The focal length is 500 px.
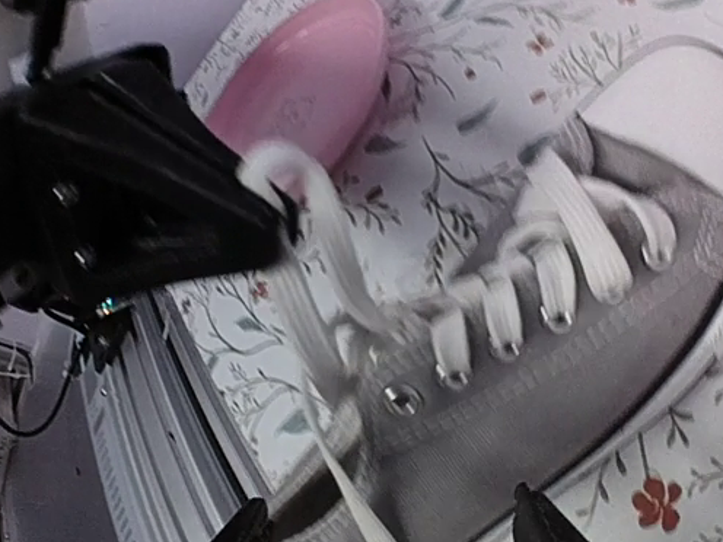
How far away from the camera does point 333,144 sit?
0.874 feet

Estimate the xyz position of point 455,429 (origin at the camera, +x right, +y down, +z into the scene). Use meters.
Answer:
(0.026, 0.045, 0.134)

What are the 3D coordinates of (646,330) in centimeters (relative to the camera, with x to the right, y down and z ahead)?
(7.7, 1.6, 11.9)

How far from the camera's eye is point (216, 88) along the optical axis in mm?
495

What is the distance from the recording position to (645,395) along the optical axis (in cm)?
12.2

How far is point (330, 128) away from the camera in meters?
0.310

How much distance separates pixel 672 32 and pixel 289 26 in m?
0.295

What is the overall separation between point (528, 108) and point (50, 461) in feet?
1.976

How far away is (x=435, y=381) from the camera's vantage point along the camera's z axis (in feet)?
0.433

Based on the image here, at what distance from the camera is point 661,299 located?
118 mm

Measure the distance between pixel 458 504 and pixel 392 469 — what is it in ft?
0.075

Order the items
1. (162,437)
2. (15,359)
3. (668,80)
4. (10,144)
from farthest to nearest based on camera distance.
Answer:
(15,359) > (162,437) > (668,80) > (10,144)

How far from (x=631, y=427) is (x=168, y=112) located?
0.157 meters

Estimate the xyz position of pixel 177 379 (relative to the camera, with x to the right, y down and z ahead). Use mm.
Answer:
(-134, 78, 338)

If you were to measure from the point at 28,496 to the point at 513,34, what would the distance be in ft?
2.436

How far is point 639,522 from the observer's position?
0.422 feet

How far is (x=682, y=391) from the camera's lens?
0.124 metres

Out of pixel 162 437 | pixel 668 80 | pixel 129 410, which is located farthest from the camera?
pixel 129 410

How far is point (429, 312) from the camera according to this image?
0.432ft

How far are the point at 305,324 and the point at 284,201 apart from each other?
0.034 meters

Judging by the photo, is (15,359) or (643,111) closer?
(643,111)

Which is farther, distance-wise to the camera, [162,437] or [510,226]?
[162,437]
